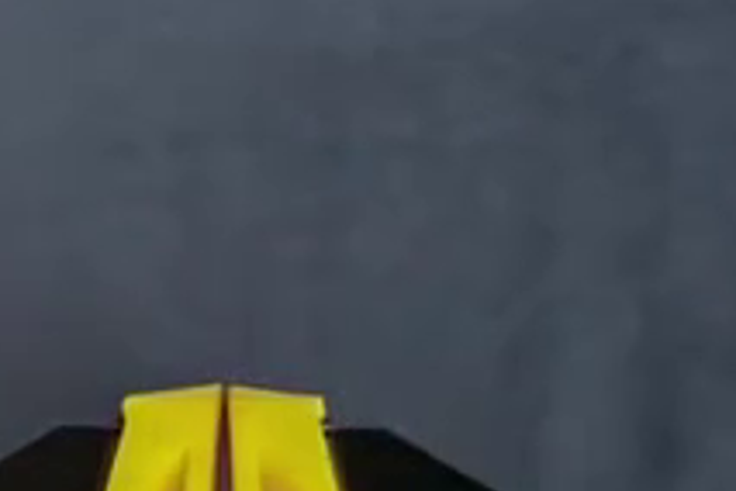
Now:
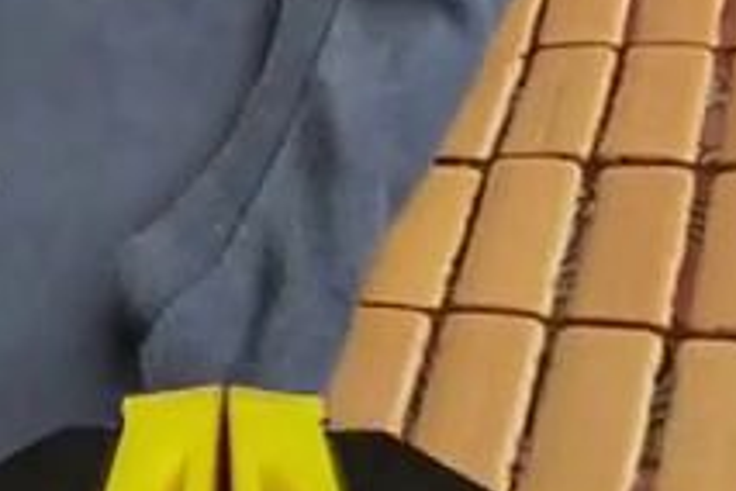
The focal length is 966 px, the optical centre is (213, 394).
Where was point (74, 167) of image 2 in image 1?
out of view
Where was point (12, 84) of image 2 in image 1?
out of view
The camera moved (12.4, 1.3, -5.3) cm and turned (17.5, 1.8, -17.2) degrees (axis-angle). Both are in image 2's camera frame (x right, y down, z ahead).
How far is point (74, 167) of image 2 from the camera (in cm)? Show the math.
In image 1: out of view, so can't triangulate
Depth ≈ 30.4 cm
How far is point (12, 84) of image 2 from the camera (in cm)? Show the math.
In image 1: out of view, so can't triangulate
Depth ≈ 36.2 cm
